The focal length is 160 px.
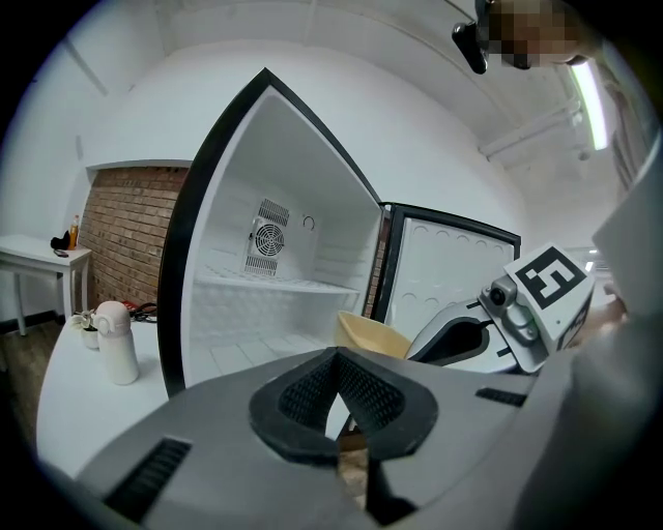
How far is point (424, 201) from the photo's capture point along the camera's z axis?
2.831 ft

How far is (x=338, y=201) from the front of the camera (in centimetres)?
39.9

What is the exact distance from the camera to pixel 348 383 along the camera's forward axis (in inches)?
3.39

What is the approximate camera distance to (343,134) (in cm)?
77.2

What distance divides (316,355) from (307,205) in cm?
42.7

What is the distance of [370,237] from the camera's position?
1.363 feet

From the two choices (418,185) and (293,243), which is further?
(418,185)

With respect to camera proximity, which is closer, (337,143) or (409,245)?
(337,143)

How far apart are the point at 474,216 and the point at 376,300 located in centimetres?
117.8

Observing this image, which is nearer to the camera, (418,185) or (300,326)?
(300,326)

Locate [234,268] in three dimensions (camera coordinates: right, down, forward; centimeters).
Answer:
(-22.5, 0.6, 32.6)

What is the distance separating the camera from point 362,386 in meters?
0.073

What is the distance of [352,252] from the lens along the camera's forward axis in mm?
440

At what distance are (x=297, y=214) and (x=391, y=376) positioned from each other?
455 mm

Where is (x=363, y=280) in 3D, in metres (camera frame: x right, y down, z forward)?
(0.082, 0.038, 0.409)

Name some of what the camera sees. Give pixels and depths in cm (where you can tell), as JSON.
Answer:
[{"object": "container", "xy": [371, 336], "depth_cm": 28.4}, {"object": "white flask", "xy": [114, 342]}]

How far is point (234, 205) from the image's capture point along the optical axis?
30.0cm

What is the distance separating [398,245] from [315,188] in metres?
0.250
